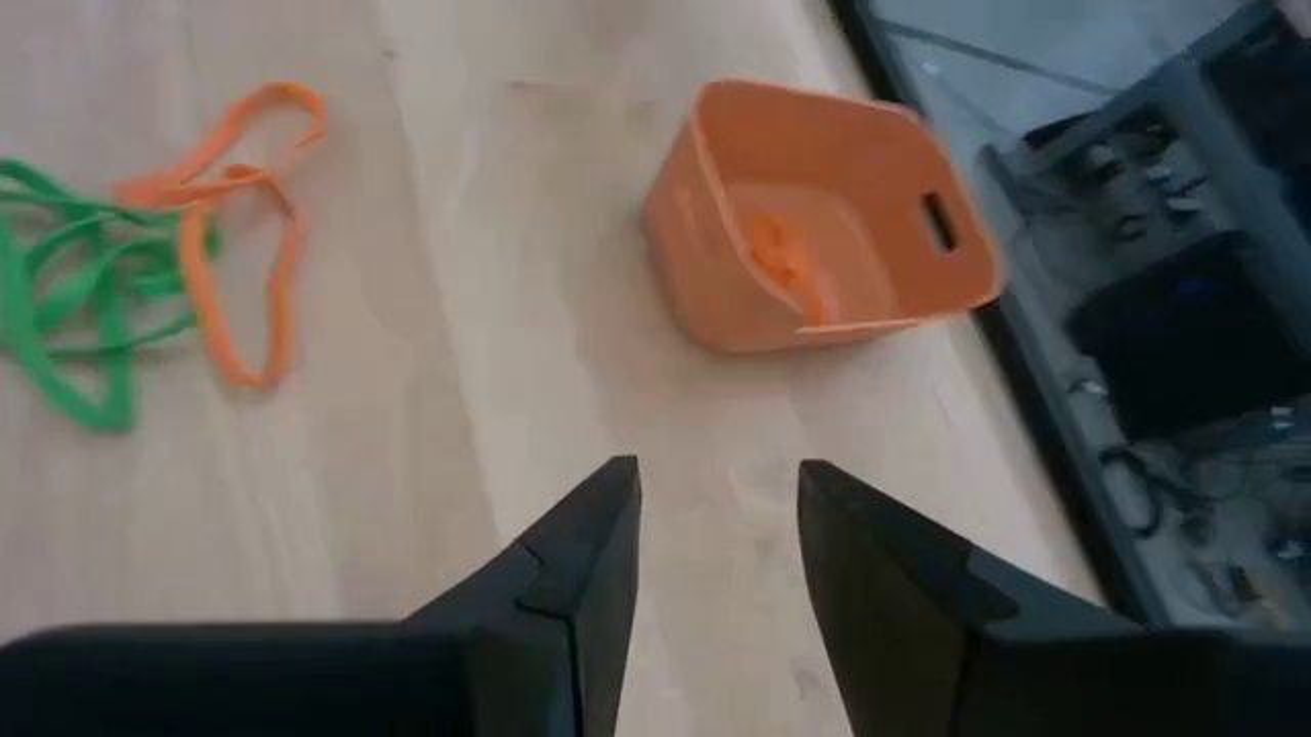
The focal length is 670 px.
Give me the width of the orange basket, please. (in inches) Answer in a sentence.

For the orange basket, the width is 4 inches.

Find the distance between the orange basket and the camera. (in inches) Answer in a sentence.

The distance from the camera to the orange basket is 13 inches.

